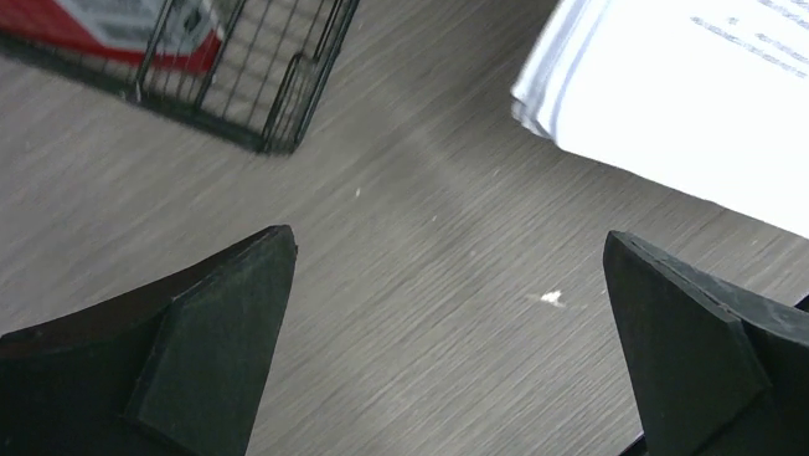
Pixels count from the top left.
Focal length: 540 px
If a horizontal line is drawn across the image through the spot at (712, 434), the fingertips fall above it.
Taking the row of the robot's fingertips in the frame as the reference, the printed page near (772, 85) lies above it.
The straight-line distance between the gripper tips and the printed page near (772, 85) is 4.6 in.
